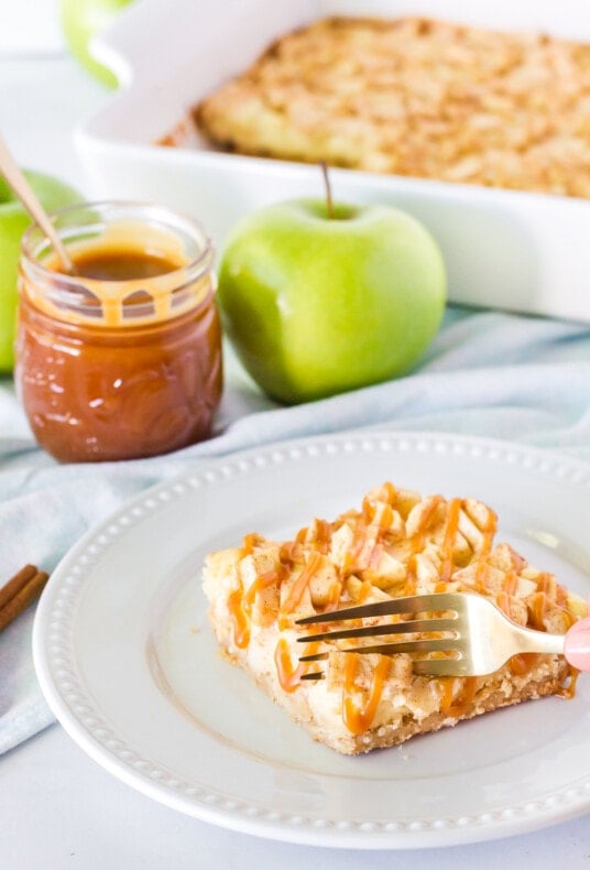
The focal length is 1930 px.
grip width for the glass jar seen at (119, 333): 64 mm
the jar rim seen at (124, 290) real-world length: 60 mm
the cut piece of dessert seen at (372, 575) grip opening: 69 mm
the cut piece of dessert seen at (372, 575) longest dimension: 100 mm
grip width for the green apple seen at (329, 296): 75 mm
